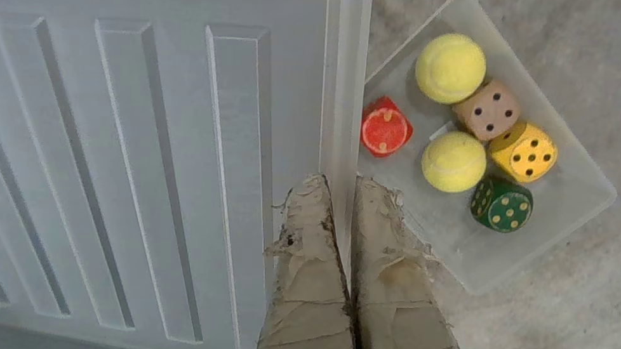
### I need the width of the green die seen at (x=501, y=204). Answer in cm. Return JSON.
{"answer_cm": 6.4}

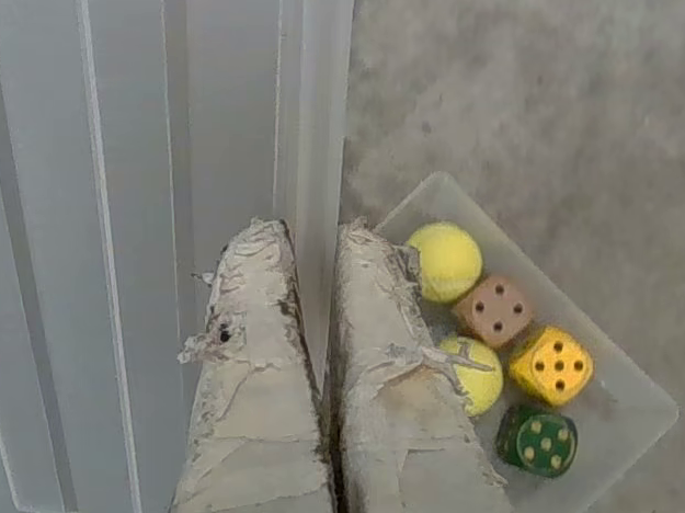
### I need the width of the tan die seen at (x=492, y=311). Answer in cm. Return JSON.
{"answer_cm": 5.3}

